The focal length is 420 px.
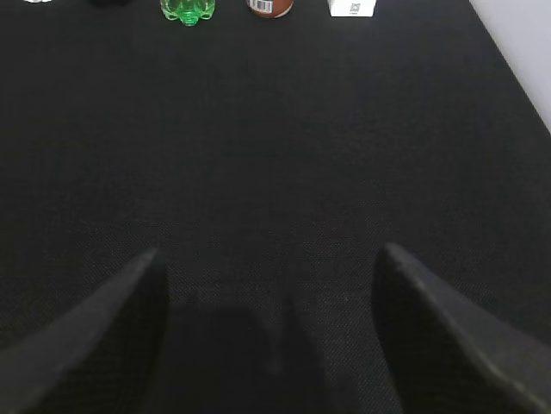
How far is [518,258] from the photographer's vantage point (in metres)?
0.280

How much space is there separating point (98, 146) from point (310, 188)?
6.41 inches

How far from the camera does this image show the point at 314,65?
0.396m

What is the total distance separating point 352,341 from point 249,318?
0.060 meters

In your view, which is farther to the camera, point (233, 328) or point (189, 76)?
point (189, 76)

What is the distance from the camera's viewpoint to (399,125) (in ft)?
1.155

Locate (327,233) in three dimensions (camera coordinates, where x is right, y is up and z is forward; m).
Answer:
(0.034, -0.028, 0.285)

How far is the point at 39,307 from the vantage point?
24.3 cm

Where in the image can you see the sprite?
(188, 9)

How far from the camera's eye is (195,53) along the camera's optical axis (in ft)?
1.307

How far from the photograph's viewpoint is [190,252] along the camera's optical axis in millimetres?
270

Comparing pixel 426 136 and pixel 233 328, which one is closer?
pixel 233 328

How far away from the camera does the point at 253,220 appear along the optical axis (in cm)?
28.8

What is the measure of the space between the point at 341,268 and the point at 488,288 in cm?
9.2

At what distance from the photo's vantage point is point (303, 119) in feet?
1.152

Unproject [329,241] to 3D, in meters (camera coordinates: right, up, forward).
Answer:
(0.035, -0.034, 0.281)

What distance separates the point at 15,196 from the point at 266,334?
19.4cm
